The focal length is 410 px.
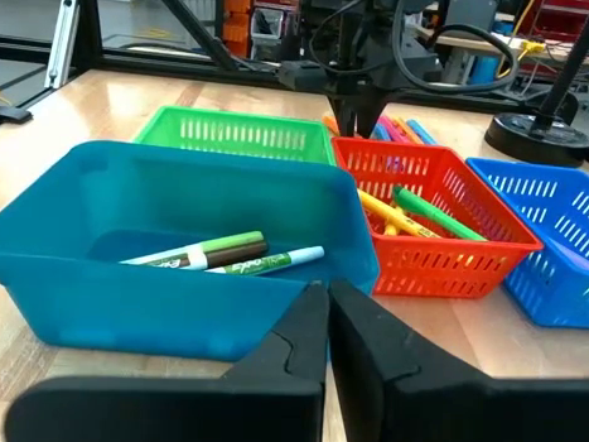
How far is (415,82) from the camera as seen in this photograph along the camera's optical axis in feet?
1.199

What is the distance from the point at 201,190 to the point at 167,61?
463 mm

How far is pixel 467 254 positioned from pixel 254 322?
0.140m

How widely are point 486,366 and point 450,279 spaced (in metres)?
0.056

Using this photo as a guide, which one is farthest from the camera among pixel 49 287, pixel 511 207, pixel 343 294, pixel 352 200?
pixel 511 207

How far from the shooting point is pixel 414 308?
0.274 m

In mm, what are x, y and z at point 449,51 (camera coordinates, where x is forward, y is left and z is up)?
(2370, -877, 960)

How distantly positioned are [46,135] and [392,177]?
0.352m

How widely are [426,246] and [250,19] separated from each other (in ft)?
7.808

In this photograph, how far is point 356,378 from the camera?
0.257 ft

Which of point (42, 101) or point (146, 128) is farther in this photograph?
point (42, 101)

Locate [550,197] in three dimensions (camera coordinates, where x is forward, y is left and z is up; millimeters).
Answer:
(377, -230, 21)

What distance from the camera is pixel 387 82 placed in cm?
38.6

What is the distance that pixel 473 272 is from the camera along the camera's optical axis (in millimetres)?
265

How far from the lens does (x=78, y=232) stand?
0.857ft

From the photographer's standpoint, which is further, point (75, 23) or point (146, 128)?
point (75, 23)

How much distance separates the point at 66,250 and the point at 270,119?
0.201 metres

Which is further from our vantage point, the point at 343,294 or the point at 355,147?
the point at 355,147

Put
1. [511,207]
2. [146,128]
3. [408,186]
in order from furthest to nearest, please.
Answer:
[408,186] > [146,128] > [511,207]

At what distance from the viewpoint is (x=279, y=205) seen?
288 mm

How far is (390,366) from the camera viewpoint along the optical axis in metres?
0.063

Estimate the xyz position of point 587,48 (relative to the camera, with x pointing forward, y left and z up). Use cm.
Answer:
(52.7, -36.6, 21.6)

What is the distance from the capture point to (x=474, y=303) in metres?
0.288
